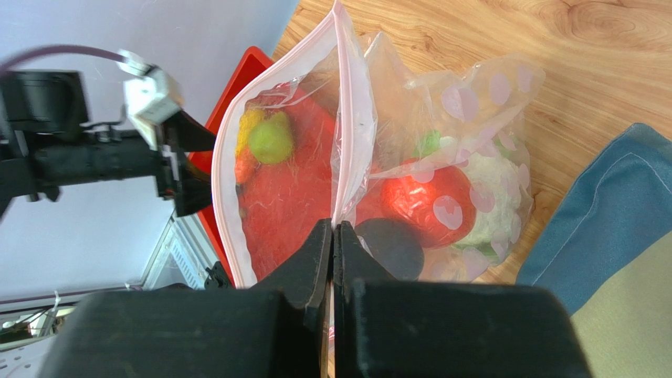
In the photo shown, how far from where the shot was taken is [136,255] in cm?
81.4

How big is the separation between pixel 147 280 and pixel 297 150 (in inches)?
33.18

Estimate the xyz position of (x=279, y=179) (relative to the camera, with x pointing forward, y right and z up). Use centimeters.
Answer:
(17.8, -2.8, 0.5)

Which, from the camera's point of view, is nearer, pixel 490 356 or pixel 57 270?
pixel 490 356

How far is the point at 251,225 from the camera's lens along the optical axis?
0.175 metres

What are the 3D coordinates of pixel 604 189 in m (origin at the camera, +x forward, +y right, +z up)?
(0.262, 0.213, -0.001)

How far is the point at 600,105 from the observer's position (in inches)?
13.12

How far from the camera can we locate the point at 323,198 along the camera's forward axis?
172 mm

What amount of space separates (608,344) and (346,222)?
19.9cm

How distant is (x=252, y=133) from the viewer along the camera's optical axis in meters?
0.180

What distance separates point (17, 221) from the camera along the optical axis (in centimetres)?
60.9

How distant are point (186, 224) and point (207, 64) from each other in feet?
1.159

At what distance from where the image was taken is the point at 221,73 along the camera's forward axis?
0.668m

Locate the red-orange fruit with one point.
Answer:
(426, 206)

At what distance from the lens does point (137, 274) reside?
0.850m

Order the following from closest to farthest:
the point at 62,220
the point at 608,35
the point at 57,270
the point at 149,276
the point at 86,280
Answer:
the point at 608,35, the point at 62,220, the point at 57,270, the point at 86,280, the point at 149,276

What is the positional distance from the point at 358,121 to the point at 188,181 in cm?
30.9

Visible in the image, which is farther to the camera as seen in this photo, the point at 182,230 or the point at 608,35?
the point at 182,230
